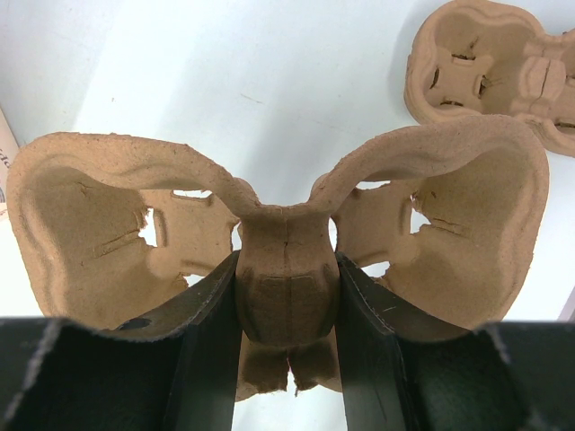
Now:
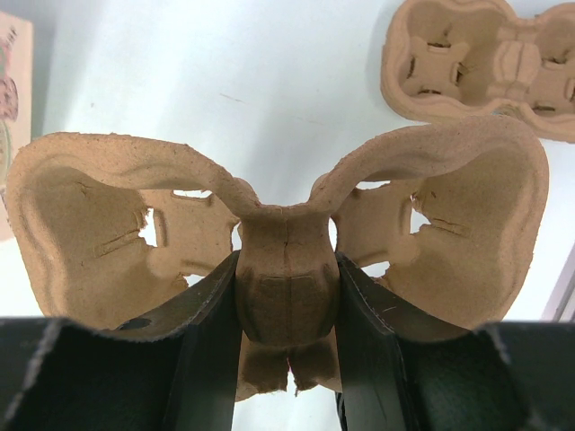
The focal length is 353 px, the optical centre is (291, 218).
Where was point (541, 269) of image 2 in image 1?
[552, 285]
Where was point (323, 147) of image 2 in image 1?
[342, 153]
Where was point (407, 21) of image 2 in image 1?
[435, 31]
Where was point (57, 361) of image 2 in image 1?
on the gripper
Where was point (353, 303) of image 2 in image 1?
on the gripper
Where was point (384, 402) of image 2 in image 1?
on the gripper
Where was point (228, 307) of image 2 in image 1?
on the gripper
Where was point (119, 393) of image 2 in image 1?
on the gripper
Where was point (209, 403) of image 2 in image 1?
on the gripper
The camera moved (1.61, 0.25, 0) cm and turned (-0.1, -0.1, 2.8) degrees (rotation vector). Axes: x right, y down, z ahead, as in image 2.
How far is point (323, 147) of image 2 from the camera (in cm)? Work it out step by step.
Same point in image 1: (342, 153)
Lens distortion: small
With the camera's turn undone = (342, 153) rotated by (0.1, 0.1, -2.8) degrees = (339, 150)
Disparity in x = 339 - 323 = 16 px
Pixels from centre = 339 - 291 = 48 px
Depth = (focal length · move right - pixels from centre · move ahead) / disparity = (353 · 1.61 - 48 · 0) / 16 = (568.33 - 0) / 16 = 568.33 / 16 = 35.5 cm
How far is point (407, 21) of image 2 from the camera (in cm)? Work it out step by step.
Same point in image 1: (435, 31)
Lens distortion: small
With the camera's turn undone = (435, 31) rotated by (0.1, 0.1, -2.8) degrees = (427, 23)
Disparity in x = 427 - 407 = 20 px
Pixels from centre = 427 - 291 = 136 px
Depth = (focal length · move right - pixels from centre · move ahead) / disparity = (353 · 1.61 - 136 · 0) / 20 = (568.33 - 0) / 20 = 568.33 / 20 = 28.4 cm
